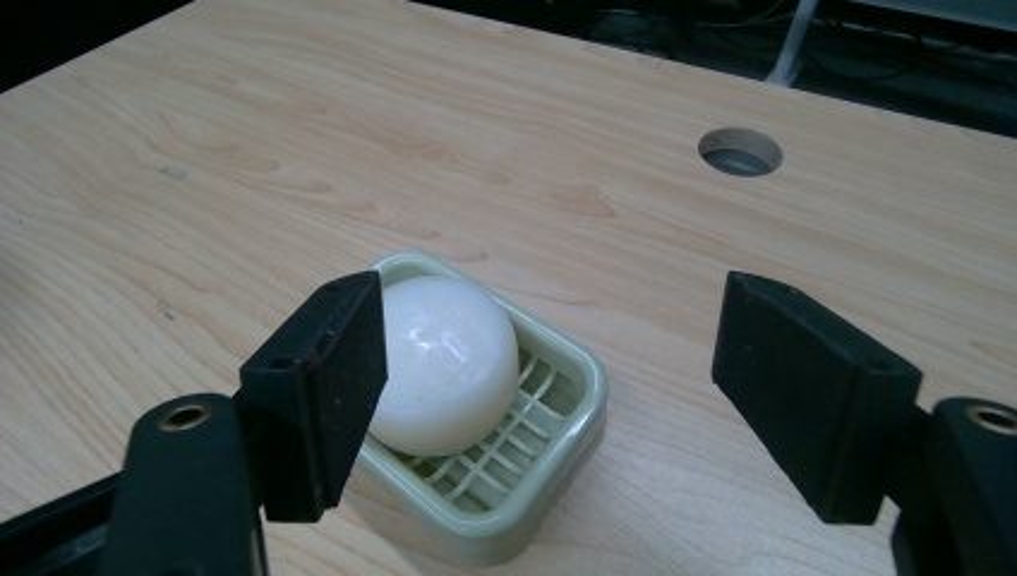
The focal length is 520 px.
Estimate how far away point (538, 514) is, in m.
0.183
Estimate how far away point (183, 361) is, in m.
0.251
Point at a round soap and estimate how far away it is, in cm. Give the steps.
Pixel: (449, 334)
Edge pixels: (438, 455), (457, 278)
Size in the image = sqrt((457 - 438)**2 + (455 - 278)**2) = 178 px
Actual size ~ 6.5 cm
Distance from the camera = focal length * actual size / size in the image = 520 * 6.5 / 178 = 19.0 cm
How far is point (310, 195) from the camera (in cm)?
32.3
